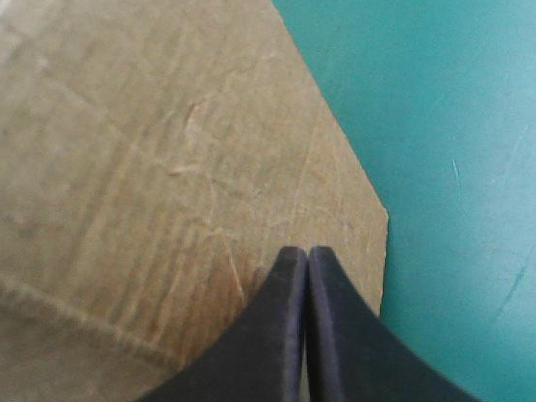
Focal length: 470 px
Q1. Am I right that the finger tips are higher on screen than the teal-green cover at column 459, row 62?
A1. No.

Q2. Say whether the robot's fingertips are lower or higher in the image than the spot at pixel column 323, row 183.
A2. Lower.

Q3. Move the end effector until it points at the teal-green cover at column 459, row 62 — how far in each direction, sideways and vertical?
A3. Right by 7.8cm, then up by 3.2cm.

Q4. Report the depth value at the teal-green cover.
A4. 24.0cm.

